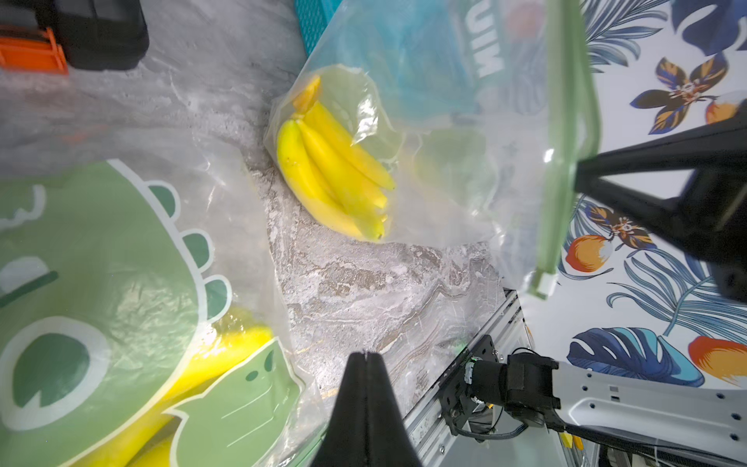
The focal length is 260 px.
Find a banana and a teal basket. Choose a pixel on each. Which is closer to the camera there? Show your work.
Banana: pixel (302, 174), depth ≈ 27.4 cm
Teal basket: pixel (309, 18), depth ≈ 36.4 cm
Compare the depths: 27.4 < 36.4
Closer: banana
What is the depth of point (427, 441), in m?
0.394
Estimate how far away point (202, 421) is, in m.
0.171
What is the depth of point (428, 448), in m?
0.392
